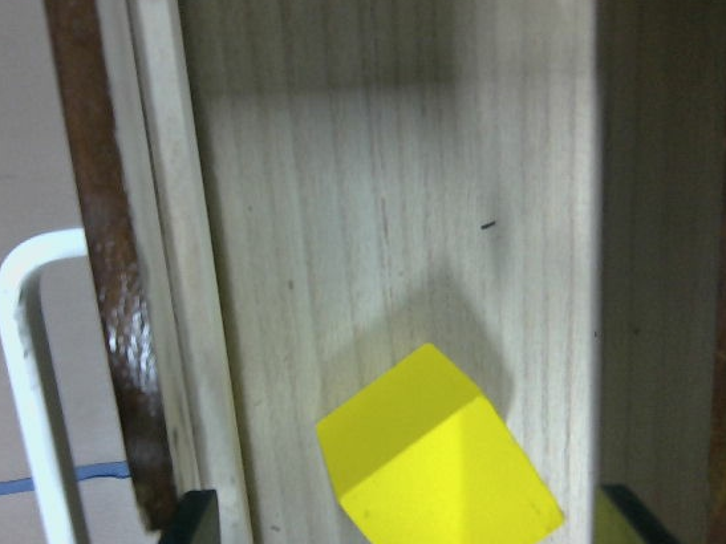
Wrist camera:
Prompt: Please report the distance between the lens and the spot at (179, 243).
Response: about 0.153 metres

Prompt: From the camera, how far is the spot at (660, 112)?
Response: about 0.213 metres

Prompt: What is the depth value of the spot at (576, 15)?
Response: about 0.201 metres

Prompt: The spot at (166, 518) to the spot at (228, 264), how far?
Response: about 0.079 metres

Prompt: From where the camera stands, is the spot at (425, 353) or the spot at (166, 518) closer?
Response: the spot at (166, 518)

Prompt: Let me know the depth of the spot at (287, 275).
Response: about 0.198 metres

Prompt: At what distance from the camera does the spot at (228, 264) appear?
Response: about 0.192 metres

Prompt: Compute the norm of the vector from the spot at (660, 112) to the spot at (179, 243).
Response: about 0.166 metres

